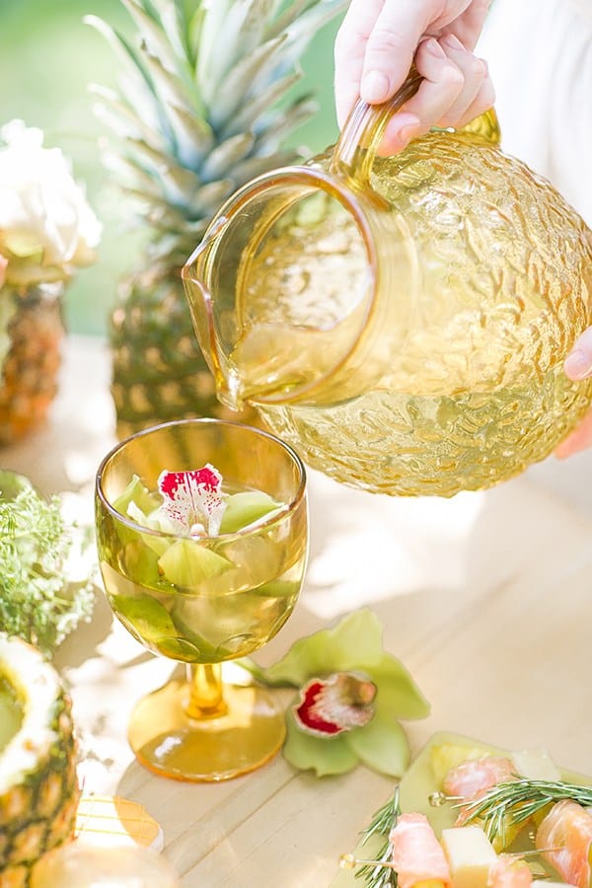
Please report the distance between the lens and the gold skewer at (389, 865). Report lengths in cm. 63.1
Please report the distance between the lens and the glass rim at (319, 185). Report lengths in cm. 60.3
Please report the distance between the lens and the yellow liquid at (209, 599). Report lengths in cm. 64.9
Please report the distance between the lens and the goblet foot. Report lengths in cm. 73.0
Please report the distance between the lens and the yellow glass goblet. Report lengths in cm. 64.8
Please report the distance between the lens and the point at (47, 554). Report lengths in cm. 74.3
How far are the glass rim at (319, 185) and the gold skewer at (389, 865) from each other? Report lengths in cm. 25.2
